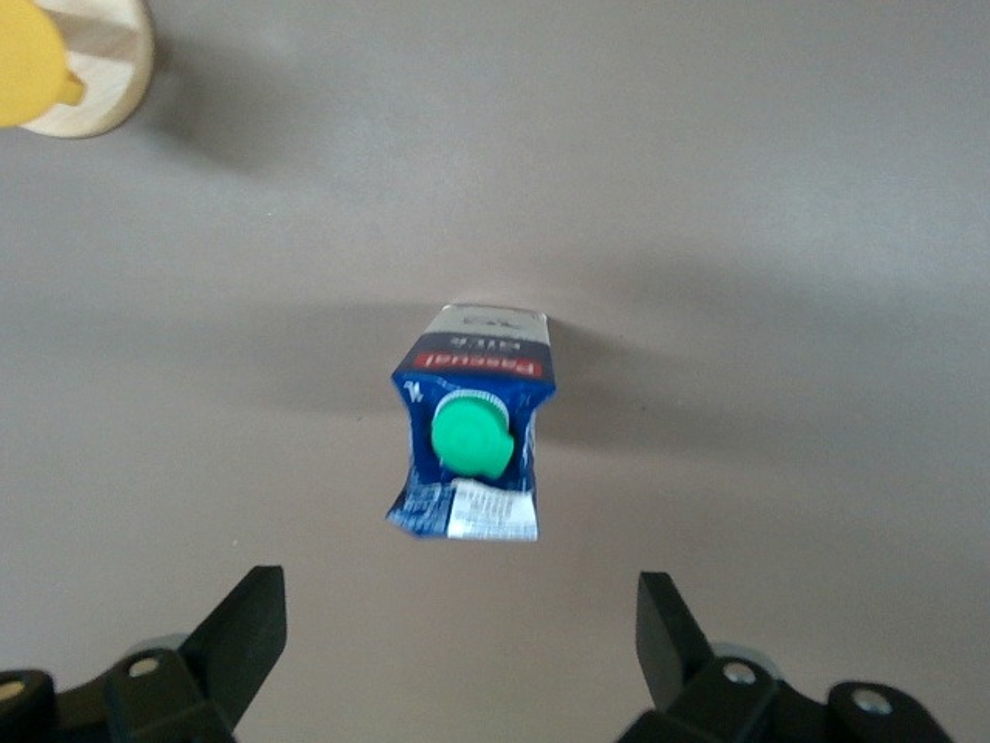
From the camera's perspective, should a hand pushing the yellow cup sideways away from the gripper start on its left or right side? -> Right
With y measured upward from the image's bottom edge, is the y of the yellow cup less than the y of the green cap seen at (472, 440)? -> No
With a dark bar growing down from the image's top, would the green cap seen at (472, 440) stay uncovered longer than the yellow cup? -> Yes
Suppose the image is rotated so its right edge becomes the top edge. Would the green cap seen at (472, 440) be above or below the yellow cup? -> Above
